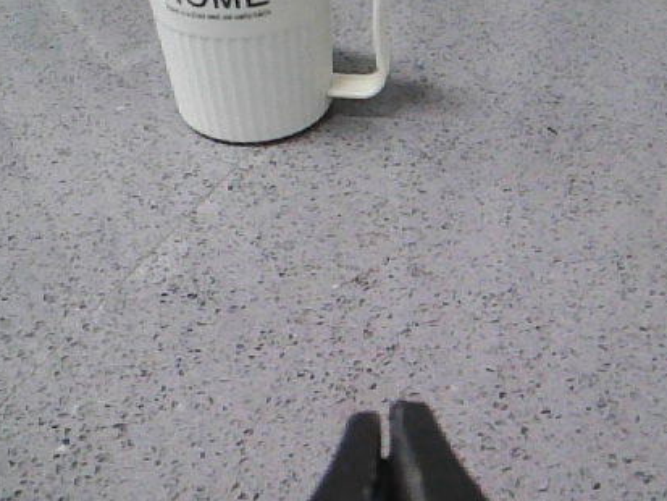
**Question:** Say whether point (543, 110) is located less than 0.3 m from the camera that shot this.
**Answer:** no

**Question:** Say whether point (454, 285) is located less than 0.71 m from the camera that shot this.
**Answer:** yes

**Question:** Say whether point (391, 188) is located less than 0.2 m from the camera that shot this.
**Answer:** no

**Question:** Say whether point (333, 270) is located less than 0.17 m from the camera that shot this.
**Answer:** no

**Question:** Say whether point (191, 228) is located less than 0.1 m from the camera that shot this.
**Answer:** no

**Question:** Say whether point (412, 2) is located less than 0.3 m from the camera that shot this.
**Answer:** no

